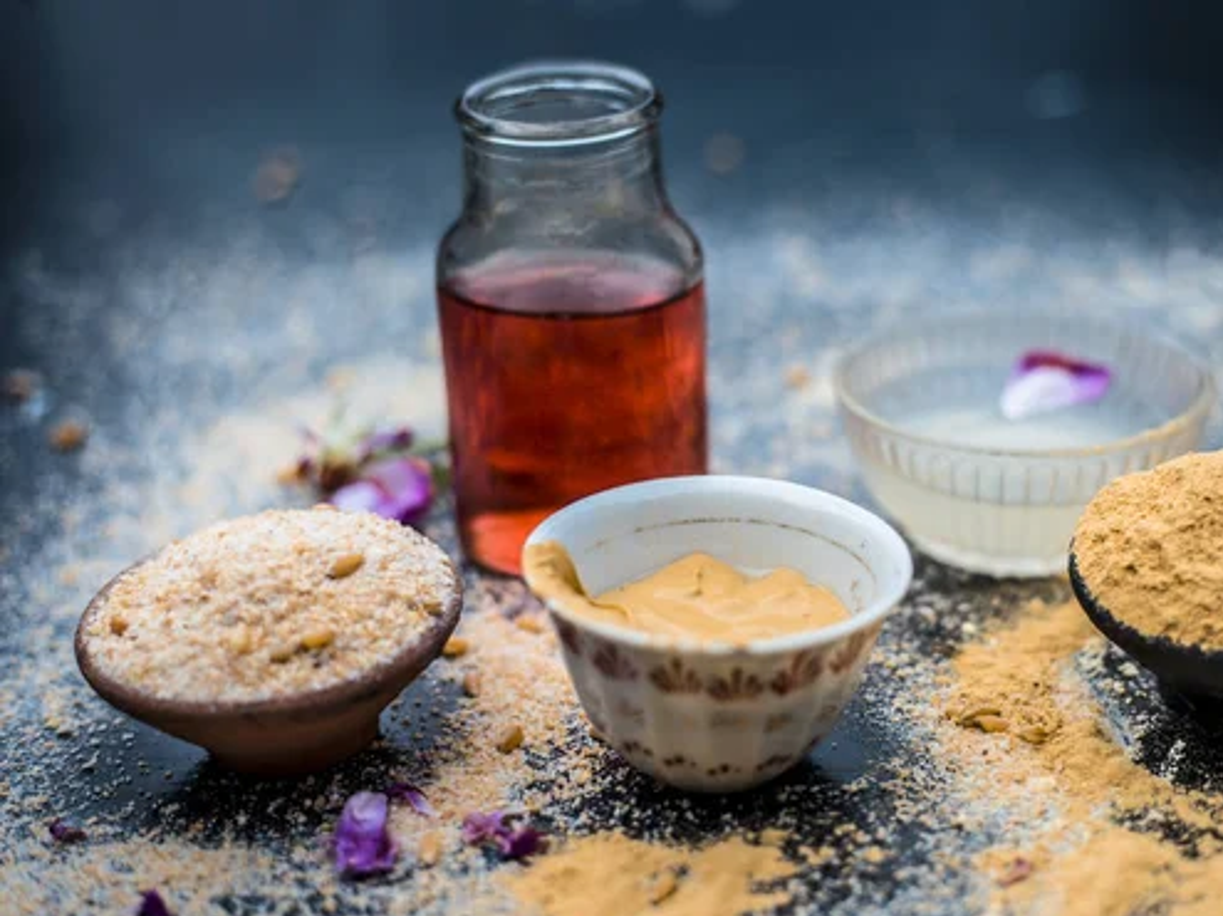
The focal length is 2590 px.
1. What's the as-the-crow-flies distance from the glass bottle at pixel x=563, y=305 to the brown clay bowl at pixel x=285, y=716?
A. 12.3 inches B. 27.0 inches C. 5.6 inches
C. 5.6 inches
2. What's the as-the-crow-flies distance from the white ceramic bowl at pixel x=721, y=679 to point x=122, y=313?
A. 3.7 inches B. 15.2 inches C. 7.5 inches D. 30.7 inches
B. 15.2 inches
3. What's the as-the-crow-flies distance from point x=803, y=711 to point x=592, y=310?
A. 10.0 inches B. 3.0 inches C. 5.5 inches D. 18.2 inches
C. 5.5 inches
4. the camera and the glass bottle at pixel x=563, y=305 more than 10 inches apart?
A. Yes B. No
A. Yes
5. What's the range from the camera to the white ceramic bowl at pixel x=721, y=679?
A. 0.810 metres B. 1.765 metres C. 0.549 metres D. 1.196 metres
C. 0.549 metres
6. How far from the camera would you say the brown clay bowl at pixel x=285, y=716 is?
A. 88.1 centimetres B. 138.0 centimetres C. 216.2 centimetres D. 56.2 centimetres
D. 56.2 centimetres
